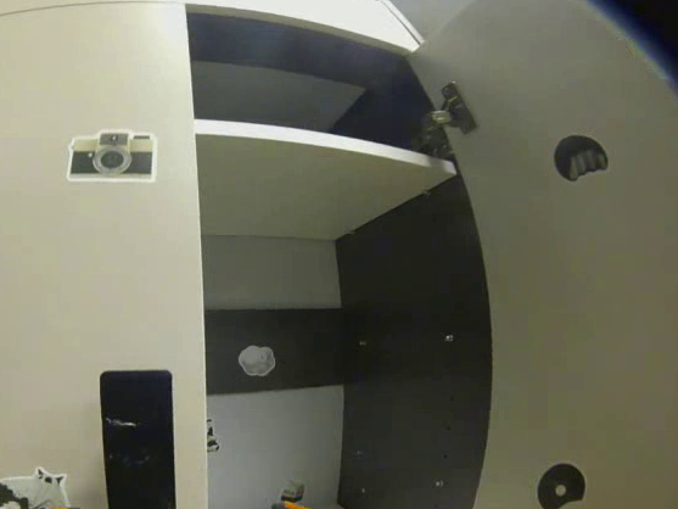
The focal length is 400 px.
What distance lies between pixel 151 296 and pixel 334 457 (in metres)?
0.412

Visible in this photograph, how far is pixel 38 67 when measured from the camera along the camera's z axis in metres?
0.168

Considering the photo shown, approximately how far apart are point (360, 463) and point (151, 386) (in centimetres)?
39.0

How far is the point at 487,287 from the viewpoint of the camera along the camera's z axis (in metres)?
0.293

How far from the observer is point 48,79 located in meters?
0.168

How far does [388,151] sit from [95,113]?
19.3 cm

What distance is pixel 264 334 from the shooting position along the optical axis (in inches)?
17.89

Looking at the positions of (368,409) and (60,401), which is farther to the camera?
(368,409)

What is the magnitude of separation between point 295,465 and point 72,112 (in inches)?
18.99

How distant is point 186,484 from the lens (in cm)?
13.7

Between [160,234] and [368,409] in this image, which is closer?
[160,234]

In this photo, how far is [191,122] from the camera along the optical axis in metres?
0.197

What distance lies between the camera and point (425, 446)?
32.9cm

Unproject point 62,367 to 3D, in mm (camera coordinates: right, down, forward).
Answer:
(-116, 53, 128)

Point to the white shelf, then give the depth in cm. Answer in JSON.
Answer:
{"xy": [312, 171], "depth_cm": 28.7}

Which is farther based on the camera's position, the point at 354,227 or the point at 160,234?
the point at 354,227

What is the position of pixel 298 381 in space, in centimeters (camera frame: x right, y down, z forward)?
(-4.4, 17.7, 45.8)

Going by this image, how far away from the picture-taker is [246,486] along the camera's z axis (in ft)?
1.268

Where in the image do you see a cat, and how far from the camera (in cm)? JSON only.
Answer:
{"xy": [18, 487], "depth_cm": 9.8}
